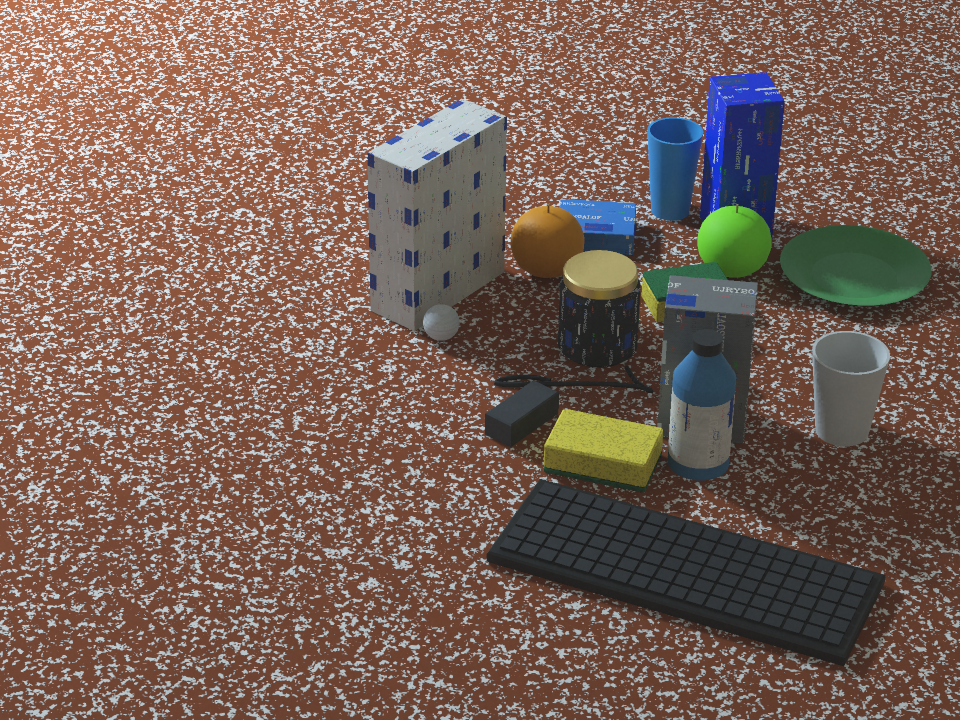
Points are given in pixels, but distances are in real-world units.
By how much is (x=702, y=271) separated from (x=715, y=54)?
0.597m

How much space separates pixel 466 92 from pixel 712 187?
456 mm

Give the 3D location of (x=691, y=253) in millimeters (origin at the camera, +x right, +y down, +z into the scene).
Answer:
(245, -123, 2782)

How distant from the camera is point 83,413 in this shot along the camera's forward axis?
2511 mm

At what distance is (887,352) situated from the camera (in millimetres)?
2442

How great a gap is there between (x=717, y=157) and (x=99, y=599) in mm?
913

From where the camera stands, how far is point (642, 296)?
269.8 centimetres

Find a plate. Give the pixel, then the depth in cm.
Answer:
(855, 265), 275.5 cm

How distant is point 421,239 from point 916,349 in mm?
554

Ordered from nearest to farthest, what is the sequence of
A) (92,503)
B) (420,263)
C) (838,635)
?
(838,635) < (92,503) < (420,263)

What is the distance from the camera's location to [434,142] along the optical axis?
257.9 cm

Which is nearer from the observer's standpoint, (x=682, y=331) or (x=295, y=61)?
(x=682, y=331)

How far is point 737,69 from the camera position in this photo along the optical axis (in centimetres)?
315.9

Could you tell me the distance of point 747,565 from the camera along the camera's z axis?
229.2 centimetres

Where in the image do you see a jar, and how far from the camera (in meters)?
(599,308), 2.538 meters

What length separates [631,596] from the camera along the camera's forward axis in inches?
88.89

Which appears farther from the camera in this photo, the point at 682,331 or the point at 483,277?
the point at 483,277

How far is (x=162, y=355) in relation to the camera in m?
2.600

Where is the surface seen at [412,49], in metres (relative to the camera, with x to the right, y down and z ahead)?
(-0.090, -0.414, 3.198)
